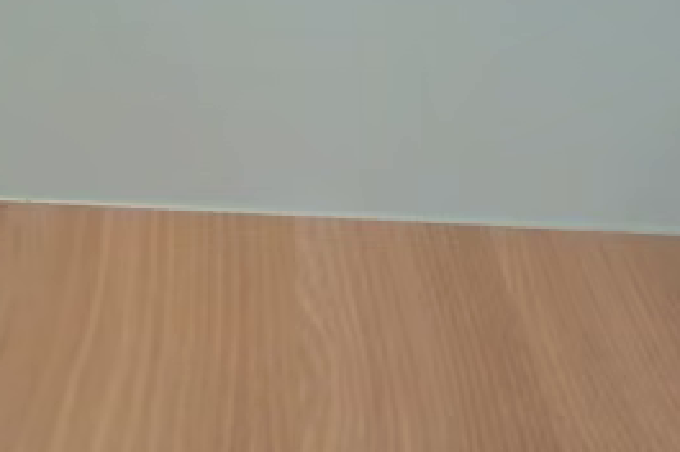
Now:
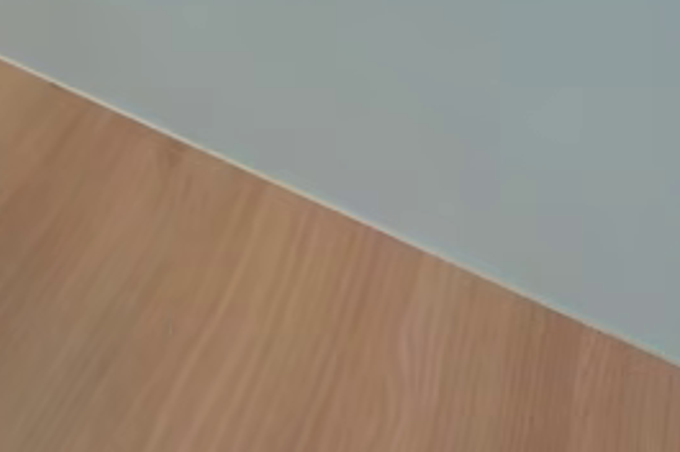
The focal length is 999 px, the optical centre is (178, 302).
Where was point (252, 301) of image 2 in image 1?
[122, 313]
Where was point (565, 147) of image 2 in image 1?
[381, 32]
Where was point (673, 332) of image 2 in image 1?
[578, 195]
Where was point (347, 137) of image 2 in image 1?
[162, 120]
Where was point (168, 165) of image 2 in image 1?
out of view
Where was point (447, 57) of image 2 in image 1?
out of view
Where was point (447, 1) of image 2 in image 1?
out of view
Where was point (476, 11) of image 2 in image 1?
out of view
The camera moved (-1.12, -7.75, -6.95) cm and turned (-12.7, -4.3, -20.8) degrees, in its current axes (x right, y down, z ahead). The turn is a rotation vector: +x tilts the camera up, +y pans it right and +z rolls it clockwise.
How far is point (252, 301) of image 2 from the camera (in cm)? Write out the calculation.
In image 1: (122, 313)
Lens distortion: small
With the camera's turn undone = (122, 313) rotated by (12.7, 4.3, 20.8) degrees = (236, 86)
Parallax in y = 86 − 301 = -215 px
Pixels from centre = 86 − 302 = -216 px
Depth = (focal length × move down − pixels from centre × move ahead) ÷ parallax = (999 × (-7.75) − (-216) × (-6.95)) ÷ (-215) = (-7742.25 − 1501.2) ÷ (-215) = -9243.45 ÷ (-215) = 43.0 cm
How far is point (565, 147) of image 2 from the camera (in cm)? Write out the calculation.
In image 1: (381, 32)
Lens distortion: small
With the camera's turn undone = (381, 32) rotated by (12.7, 4.3, 20.8) degrees = (614, -112)
Parallax in y = -112 − 147 = -259 px
Pixels from centre = -112 − 302 = -414 px
Depth = (focal length × move down − pixels from centre × move ahead) ÷ parallax = (999 × (-7.75) − (-414) × (-6.95)) ÷ (-259) = (-7742.25 − 2877.3) ÷ (-259) = -10619.55 ÷ (-259) = 41.0 cm
